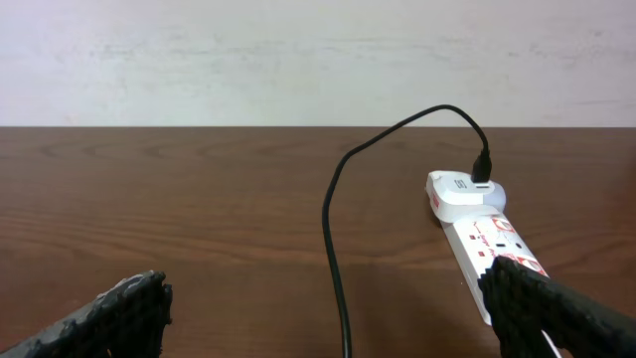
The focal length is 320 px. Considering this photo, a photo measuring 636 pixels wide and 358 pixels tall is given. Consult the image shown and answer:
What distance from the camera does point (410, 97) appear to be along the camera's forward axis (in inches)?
22.89

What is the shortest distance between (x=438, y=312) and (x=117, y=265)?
0.309 meters

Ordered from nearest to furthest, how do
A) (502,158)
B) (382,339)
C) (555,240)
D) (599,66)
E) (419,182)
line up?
(382,339), (555,240), (419,182), (502,158), (599,66)

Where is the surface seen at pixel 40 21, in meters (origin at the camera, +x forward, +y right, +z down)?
(0.542, -0.466, -0.264)

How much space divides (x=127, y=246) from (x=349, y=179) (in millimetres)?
278

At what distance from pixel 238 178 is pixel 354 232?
0.194 meters

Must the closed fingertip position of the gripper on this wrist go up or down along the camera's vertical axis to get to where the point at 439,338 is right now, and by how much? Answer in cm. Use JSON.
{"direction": "down", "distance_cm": 8.9}

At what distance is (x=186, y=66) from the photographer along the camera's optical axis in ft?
1.855

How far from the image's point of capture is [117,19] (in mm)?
532

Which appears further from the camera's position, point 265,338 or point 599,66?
point 599,66

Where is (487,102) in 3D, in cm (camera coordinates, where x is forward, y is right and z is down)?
(58.0, 31.2, -13.5)

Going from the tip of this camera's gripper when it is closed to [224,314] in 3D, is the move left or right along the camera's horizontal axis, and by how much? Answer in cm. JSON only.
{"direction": "left", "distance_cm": 7.7}

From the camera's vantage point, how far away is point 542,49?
53.0 centimetres

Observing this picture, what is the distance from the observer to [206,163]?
49.9cm

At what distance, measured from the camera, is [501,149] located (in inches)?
19.92

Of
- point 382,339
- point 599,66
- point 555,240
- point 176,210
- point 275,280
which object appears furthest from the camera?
point 599,66

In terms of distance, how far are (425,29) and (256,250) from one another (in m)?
0.441

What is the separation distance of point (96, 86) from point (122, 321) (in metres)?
0.658

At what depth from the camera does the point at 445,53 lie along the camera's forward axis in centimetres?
54.1

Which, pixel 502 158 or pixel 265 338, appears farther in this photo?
pixel 502 158

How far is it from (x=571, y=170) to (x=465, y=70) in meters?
0.228

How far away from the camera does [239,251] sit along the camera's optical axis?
1.100 feet

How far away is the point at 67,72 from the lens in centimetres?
58.2

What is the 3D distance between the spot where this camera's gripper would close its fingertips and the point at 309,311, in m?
0.193

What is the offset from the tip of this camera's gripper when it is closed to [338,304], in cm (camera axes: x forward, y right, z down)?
(17.7, 2.0, 7.3)

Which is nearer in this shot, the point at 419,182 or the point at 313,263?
the point at 313,263

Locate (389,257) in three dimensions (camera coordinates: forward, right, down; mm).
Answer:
(321, 74, 79)
